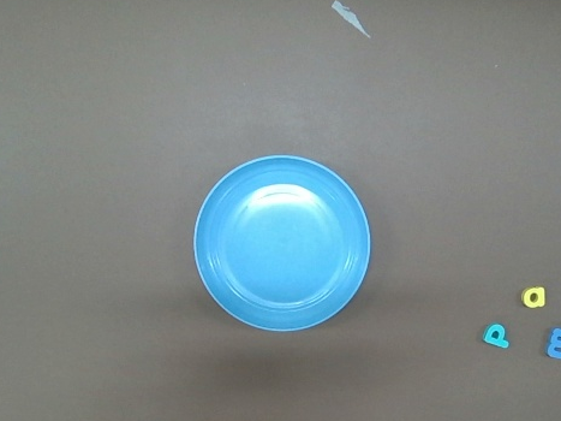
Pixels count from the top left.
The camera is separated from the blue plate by 54.4 centimeters.
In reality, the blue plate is 19.9 centimeters wide.
